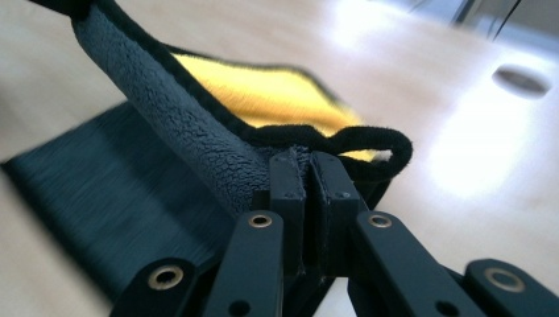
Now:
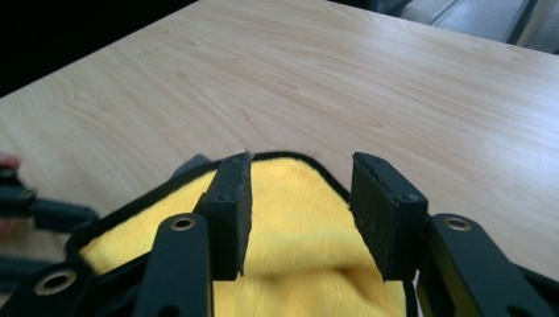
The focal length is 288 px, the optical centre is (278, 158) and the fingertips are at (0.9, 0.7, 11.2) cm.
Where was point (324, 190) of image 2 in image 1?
[314, 91]
